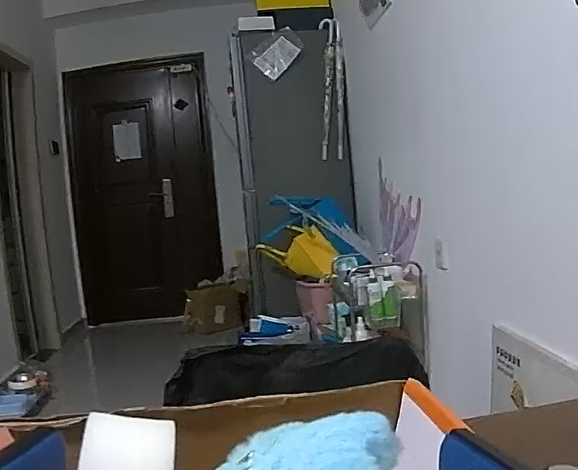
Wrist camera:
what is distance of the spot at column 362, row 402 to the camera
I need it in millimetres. 333 mm
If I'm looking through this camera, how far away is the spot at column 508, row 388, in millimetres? 1233 mm
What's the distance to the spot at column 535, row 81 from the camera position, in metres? 1.056 m
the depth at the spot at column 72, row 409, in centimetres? 264.6 cm
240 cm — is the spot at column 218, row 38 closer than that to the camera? No
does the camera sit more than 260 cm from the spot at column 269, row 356 No
